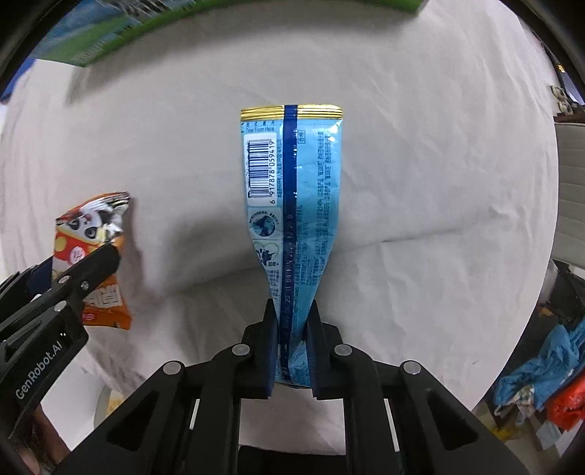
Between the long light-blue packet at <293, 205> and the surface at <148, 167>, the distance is 105 mm.
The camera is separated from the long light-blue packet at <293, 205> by 76 mm.
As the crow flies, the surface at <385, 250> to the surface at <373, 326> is 48 mm.
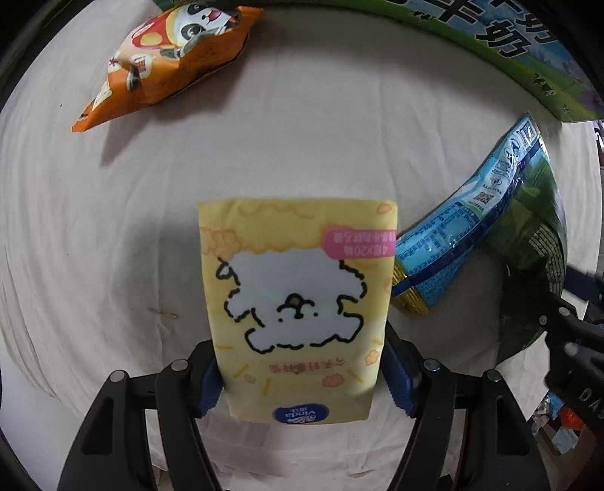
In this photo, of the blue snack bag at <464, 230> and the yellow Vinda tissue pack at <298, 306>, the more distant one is the blue snack bag.
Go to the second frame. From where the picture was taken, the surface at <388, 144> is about 104 mm away.
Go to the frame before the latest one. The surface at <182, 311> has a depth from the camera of 136 mm.
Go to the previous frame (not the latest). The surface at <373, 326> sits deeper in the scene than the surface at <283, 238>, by 45 mm.
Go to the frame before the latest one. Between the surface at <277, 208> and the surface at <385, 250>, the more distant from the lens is the surface at <385, 250>.
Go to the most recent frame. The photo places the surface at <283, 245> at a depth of 62 mm.
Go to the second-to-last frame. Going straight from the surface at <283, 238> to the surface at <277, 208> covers 11 mm.
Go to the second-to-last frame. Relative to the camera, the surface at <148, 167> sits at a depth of 115 mm.
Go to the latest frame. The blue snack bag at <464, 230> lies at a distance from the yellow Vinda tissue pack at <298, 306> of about 88 mm.
